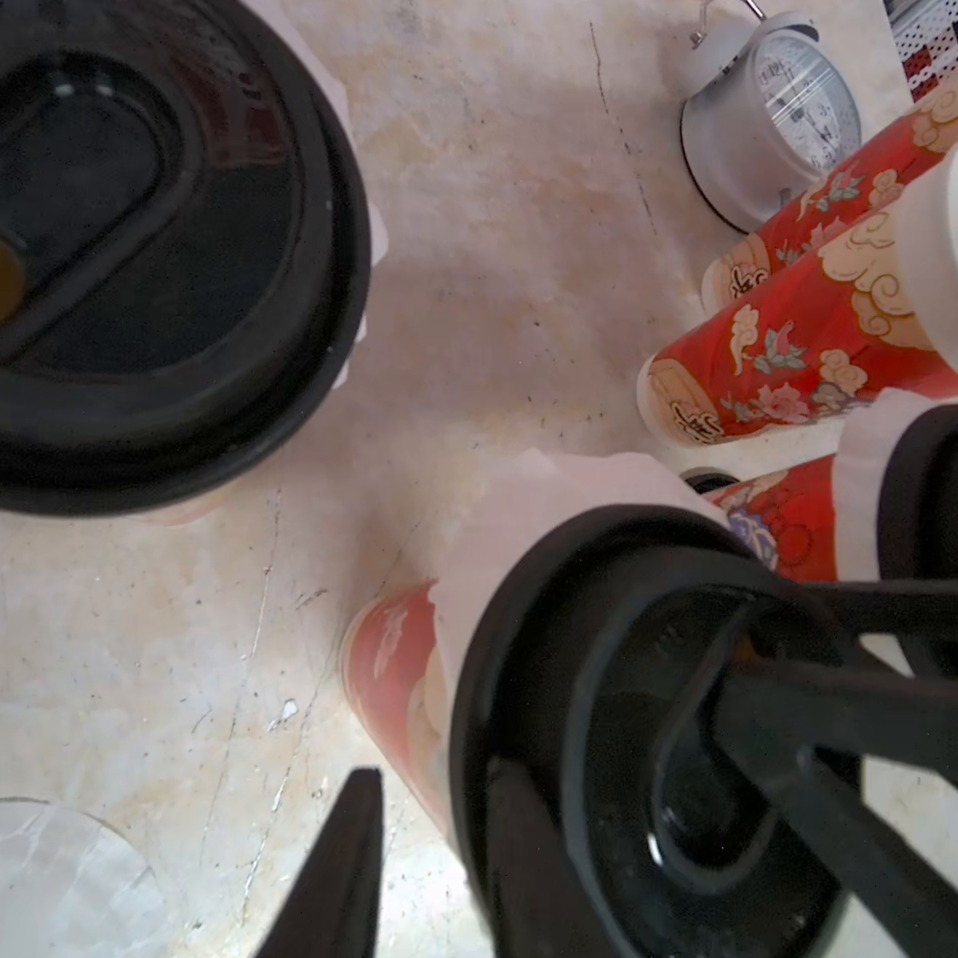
> In the picture, would the black lid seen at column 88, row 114 be moved right or left to get to the small clock?
right
> To get the black lid over to the small clock, would it have to move closer to the camera or farther from the camera?
farther
